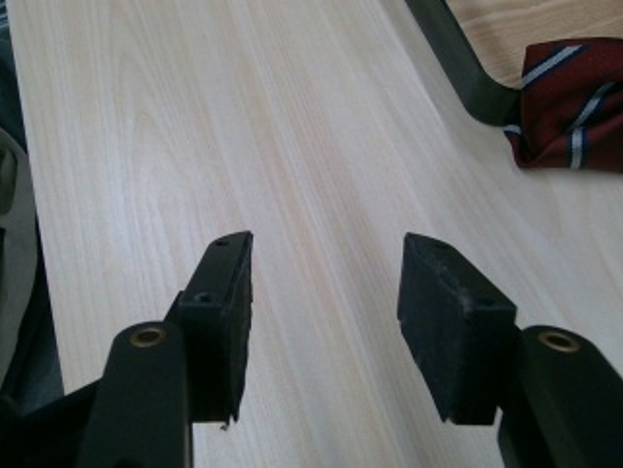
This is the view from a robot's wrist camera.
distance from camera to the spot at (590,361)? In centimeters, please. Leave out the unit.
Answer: 6.5
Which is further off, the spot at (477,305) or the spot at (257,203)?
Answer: spot at (257,203)
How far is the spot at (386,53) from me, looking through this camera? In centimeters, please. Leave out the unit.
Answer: 23.0
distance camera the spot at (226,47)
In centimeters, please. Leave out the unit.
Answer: 24.0
